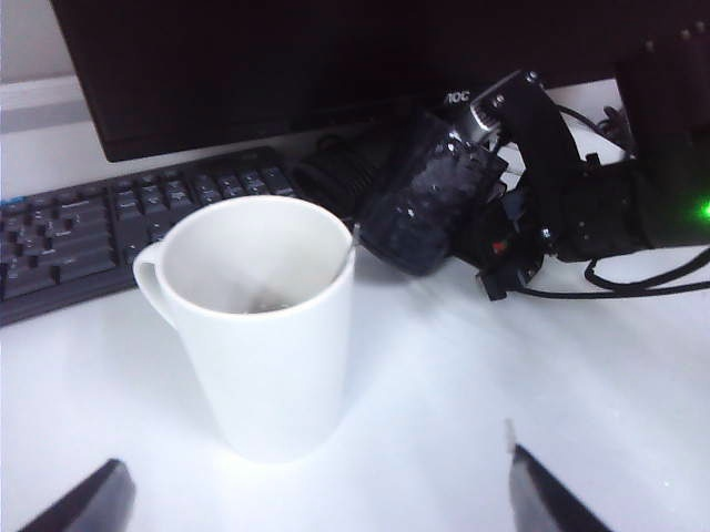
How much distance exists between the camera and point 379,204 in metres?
0.313

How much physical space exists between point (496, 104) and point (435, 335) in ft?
0.503

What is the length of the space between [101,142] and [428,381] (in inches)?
10.69

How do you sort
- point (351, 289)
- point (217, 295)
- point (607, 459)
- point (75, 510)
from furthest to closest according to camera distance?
point (607, 459) → point (217, 295) → point (351, 289) → point (75, 510)

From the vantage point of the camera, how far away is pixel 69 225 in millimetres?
388

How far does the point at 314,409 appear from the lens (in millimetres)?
249

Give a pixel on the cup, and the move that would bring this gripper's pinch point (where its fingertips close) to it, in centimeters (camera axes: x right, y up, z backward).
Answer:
(266, 334), offset (-2.9, 1.2, -10.0)

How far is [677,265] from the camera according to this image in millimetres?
405

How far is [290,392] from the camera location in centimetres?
22.9

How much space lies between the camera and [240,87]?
35.0 centimetres

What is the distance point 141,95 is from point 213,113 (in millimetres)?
47

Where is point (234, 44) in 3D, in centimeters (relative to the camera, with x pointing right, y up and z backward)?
(-8.5, 14.5, -33.0)

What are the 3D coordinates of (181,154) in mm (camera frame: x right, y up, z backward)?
(-166, 103, -459)

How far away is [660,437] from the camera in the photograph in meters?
0.292

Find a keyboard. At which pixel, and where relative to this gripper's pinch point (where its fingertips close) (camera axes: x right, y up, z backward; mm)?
(100, 227), offset (-192, 68, -292)

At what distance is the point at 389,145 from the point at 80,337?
0.982 ft

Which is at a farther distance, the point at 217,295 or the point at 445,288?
the point at 445,288

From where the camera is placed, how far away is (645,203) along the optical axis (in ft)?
0.845

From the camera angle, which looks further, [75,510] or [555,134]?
[555,134]
